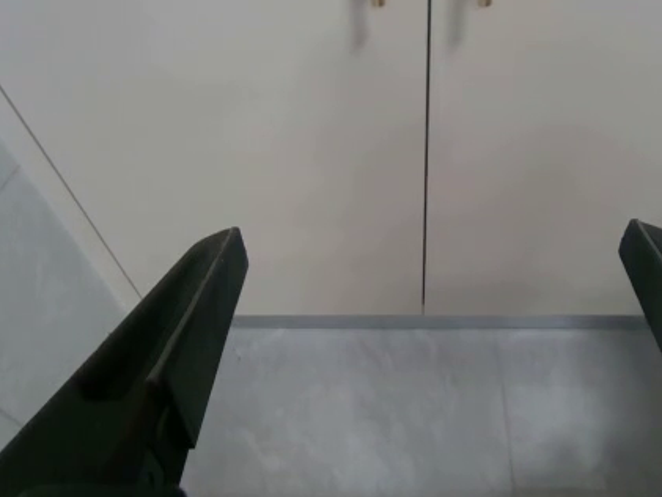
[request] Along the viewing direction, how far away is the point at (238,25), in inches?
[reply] 16.4in
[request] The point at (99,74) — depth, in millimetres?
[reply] 461mm
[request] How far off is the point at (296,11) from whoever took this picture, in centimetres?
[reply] 40.4cm
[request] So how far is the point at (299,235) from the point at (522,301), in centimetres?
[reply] 30.7cm
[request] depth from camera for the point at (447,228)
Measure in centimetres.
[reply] 56.6cm
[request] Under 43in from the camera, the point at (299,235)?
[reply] yes
